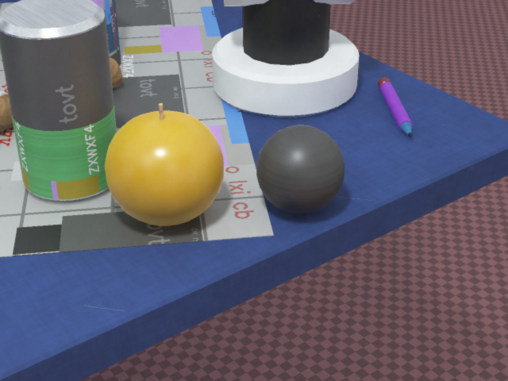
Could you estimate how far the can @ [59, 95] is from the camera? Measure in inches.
20.7
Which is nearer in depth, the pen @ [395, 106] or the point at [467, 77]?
pen @ [395, 106]
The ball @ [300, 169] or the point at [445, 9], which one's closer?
ball @ [300, 169]
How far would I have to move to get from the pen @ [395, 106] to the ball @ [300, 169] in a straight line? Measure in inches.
6.9
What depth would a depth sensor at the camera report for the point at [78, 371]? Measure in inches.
18.4
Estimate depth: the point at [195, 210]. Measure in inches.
20.7
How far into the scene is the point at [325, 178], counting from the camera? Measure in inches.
20.7
